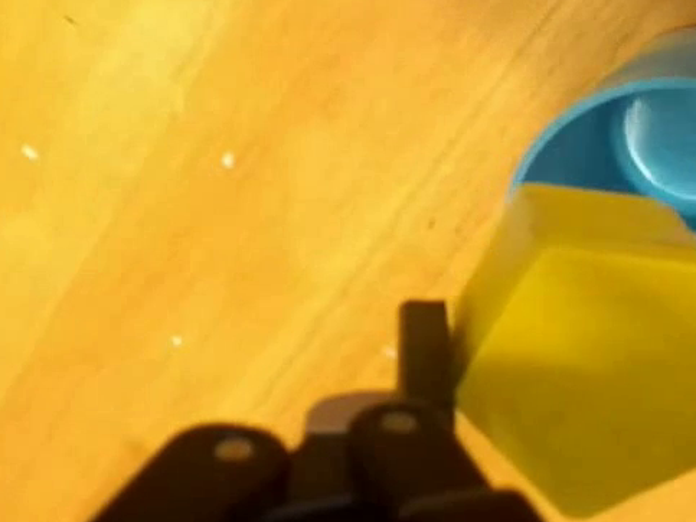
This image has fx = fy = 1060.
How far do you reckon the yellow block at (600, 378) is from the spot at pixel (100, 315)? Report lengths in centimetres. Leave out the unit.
30.8

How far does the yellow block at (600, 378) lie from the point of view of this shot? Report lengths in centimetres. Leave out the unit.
14.4

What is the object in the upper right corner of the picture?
It is a round, hollow blue object that looks like a cup or bowl.

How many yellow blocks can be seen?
There is one yellow block.

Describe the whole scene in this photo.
A dark gripper reaches in from the bottom of the view over a wooden surface with a few small pale specks on it. A yellow block is beside the gripper on the right, partly covering a round blue cup-like object behind it.

